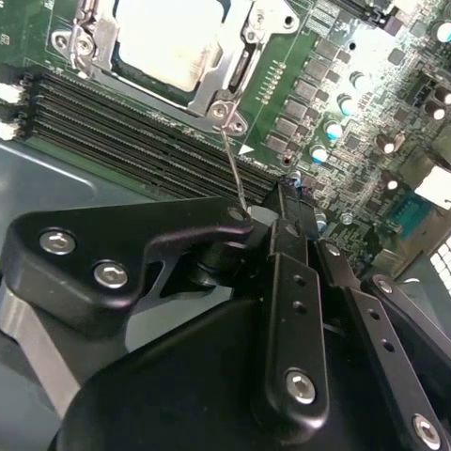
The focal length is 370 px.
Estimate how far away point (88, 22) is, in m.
0.168
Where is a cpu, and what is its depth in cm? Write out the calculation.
Location: (166, 42)
Opposite edges: (119, 46), (216, 46)
Size in pixels = 216 - 119 = 97 px
Real size ~ 4.5 cm
Distance from the camera = focal length * real size / size in pixels = 370 * 4.5 / 97 = 17.2 cm
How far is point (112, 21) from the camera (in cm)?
16.6
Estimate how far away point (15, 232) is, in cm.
6.7
